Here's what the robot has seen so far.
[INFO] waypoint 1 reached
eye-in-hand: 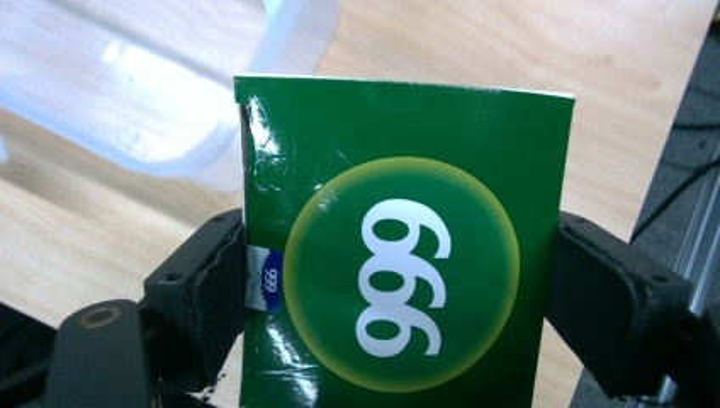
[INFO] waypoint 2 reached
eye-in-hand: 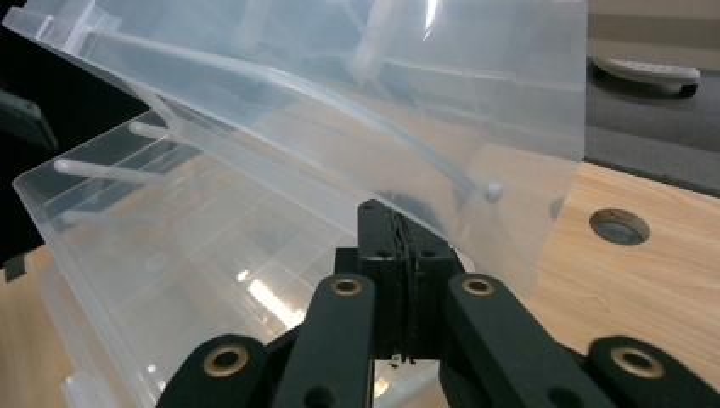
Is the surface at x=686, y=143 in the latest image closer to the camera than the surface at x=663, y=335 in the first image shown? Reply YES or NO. NO
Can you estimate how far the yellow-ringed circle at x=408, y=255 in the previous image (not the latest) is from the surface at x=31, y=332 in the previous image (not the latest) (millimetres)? 317 millimeters
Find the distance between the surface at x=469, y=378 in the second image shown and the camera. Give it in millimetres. 68 millimeters
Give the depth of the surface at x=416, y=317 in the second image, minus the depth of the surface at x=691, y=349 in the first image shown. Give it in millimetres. 22 millimeters
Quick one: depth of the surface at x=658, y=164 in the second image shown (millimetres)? 1219 millimeters
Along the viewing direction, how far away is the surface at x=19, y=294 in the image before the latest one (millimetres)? 250 millimeters
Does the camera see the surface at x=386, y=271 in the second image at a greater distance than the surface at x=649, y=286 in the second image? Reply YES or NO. NO
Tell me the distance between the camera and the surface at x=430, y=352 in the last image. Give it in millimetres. 85 millimeters
